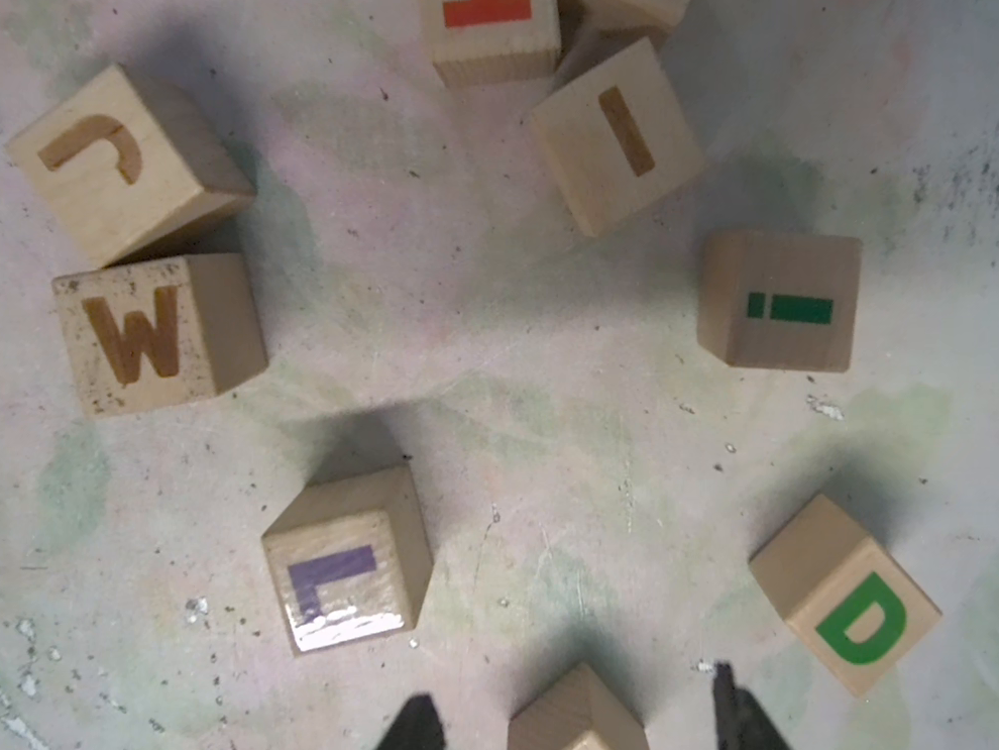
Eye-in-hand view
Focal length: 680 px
the light-wood letter block seen at 348,555 depth along approach from the fingertips: 2.2 in
range to the small light-wood letter cube seen at 840,590 from gripper tips: 3.9 in
L/R of the light-wood letter block seen at 348,555 w.r.t. gripper: left
